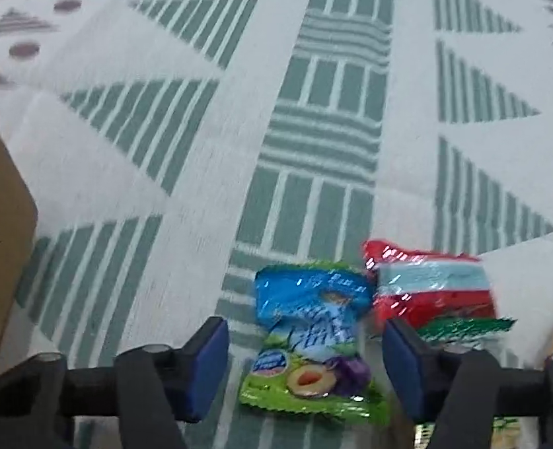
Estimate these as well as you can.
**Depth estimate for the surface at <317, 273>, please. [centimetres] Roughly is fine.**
roughly 17 cm

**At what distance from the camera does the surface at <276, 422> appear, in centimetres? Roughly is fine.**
roughly 16 cm

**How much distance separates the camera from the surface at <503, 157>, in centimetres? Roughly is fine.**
roughly 23 cm

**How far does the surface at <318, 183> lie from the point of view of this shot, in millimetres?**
roughly 209 mm

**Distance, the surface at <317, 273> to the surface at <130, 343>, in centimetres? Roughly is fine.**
roughly 7 cm

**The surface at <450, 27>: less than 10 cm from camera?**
no

